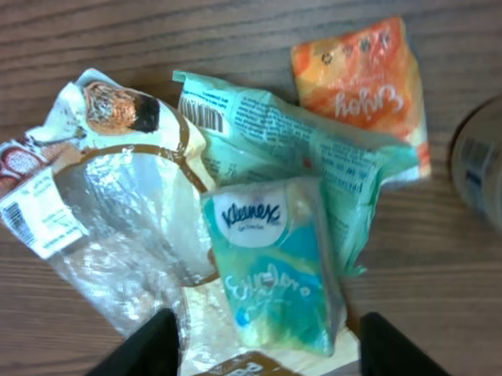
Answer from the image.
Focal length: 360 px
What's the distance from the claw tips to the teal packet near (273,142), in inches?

~3.6 inches

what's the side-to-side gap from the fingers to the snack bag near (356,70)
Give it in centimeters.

right: 3.4 centimeters

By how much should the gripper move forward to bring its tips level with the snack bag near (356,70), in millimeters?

~95 millimeters

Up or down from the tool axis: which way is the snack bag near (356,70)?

up

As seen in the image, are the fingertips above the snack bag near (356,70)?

no

